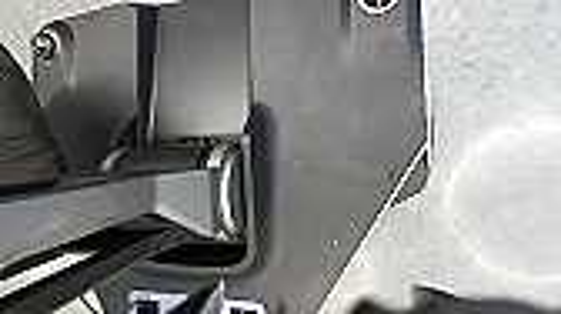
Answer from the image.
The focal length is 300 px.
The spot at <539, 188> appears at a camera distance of 60.5cm.
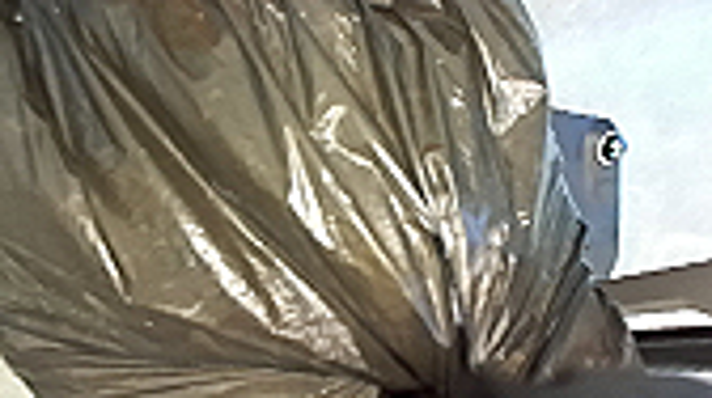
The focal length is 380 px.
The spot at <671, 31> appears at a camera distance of 112.9cm.
